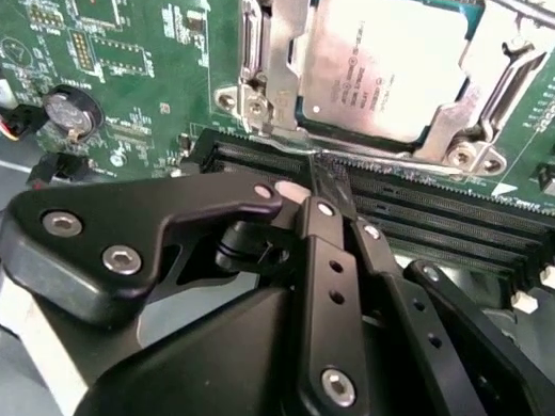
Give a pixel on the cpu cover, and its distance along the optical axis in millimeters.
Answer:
(268,48), 125 millimeters

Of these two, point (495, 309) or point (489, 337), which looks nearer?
point (489, 337)

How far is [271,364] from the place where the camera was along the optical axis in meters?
0.070

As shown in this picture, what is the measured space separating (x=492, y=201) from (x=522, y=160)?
0.069ft

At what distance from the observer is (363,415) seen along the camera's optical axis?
0.061 meters

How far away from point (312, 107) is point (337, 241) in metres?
0.048

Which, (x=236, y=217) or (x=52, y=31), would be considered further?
(x=52, y=31)

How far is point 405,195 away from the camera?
0.518ft

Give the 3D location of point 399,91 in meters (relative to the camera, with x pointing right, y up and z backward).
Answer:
(0.036, 0.034, -0.121)

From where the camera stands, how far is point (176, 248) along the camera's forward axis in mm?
96

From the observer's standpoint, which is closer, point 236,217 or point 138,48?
point 236,217

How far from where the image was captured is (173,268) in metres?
0.098

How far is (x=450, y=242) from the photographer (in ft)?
0.560

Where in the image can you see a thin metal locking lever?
(512, 0)

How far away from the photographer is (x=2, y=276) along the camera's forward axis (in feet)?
0.238

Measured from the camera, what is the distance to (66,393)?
0.063m

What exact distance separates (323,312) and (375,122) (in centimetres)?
7.5

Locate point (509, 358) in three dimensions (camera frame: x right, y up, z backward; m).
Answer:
(0.051, -0.033, -0.091)
